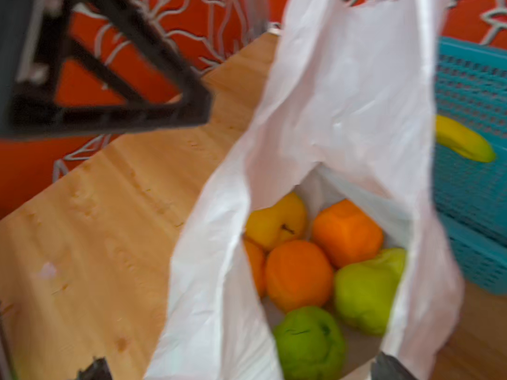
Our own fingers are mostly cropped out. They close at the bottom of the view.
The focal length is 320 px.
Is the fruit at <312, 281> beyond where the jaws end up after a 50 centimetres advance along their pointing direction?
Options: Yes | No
No
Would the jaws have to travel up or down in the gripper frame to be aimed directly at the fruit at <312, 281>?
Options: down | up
down
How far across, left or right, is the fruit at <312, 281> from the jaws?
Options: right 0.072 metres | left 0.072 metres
right 0.072 metres
